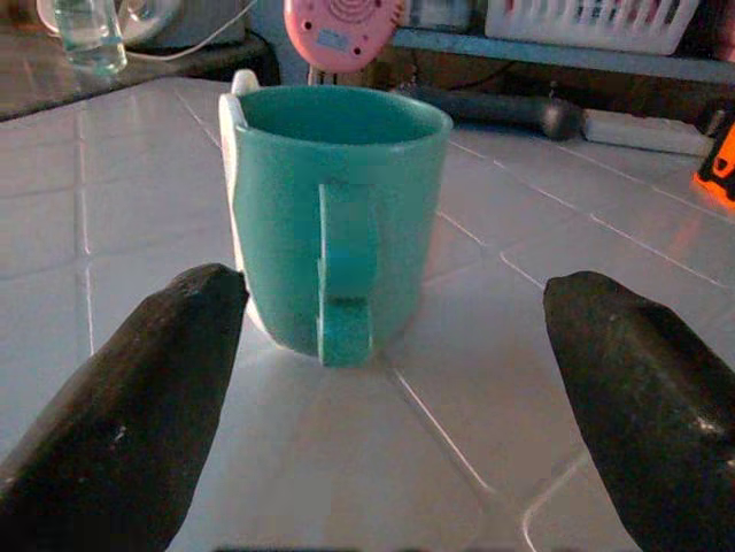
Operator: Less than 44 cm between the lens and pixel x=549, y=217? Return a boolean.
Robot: True
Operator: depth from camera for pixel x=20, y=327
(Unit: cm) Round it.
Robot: 19 cm.
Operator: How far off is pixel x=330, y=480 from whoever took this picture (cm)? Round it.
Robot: 14 cm.
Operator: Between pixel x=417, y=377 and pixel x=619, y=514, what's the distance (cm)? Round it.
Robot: 11 cm.
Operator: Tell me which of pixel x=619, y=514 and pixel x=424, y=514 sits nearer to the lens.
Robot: Pixel x=619, y=514.
